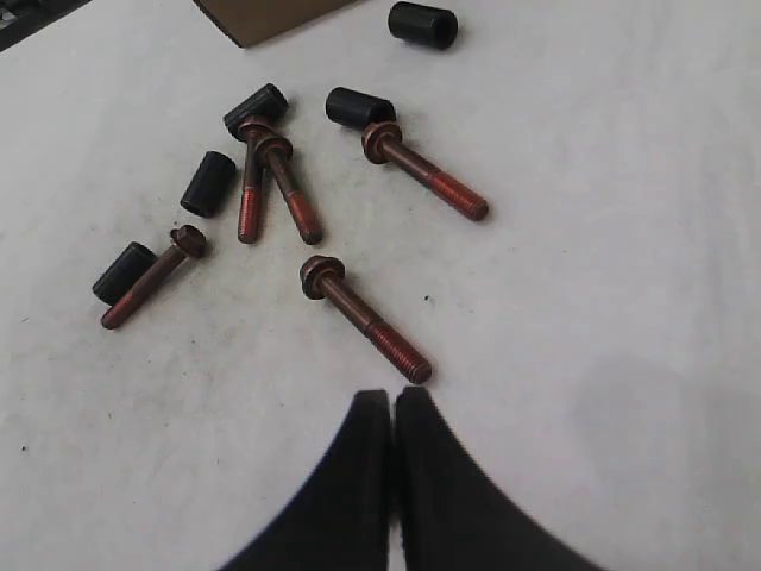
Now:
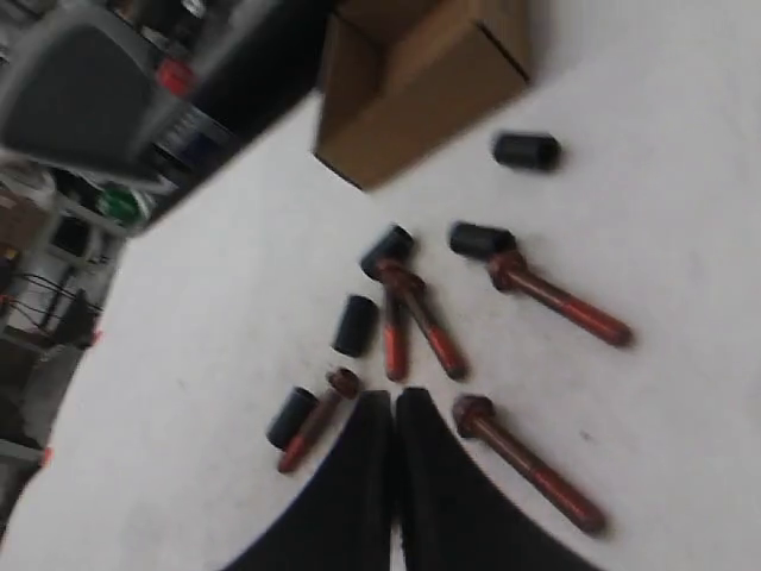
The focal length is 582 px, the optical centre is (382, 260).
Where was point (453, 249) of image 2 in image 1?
[329, 116]
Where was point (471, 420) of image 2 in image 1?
[319, 280]
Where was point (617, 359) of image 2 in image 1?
[472, 232]
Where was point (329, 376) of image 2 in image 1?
[173, 233]
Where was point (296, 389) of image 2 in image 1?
[133, 245]
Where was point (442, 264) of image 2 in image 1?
[316, 131]
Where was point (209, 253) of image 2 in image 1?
[50, 97]
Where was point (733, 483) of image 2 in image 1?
[554, 344]
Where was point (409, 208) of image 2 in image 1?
[289, 71]
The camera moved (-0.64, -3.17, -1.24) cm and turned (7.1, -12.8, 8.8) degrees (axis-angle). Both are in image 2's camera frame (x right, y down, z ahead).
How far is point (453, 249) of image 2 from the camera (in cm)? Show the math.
Same point in image 1: (329, 116)
Lens distortion: small
Without the rotation = (329, 116) rotated by (-7.1, 12.8, -8.8) degrees = (443, 190)
Shift in y = 190 − 249 = -59 px
Pixels from centre = 190 − 260 = -70 px
Depth = (focal length × move down − pixels from centre × move ahead) ÷ shift = (582 × (-3.17) − (-70) × (-1.24)) ÷ (-59) = (-1844.94 − 86.8) ÷ (-59) = -1931.74 ÷ (-59) = 32.7 cm
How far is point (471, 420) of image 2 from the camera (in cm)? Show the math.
Same point in image 1: (319, 280)
Lens distortion: small
Without the rotation = (319, 280) rotated by (-7.1, 12.8, -8.8) degrees = (459, 352)
Shift in y = 352 − 420 = -68 px
Pixels from centre = 352 − 260 = 92 px
Depth = (focal length × move down − pixels from centre × move ahead) ÷ shift = (582 × (-3.17) − 92 × (-1.24)) ÷ (-68) = (-1844.94 − (-114.08)) ÷ (-68) = -1730.86 ÷ (-68) = 25.5 cm
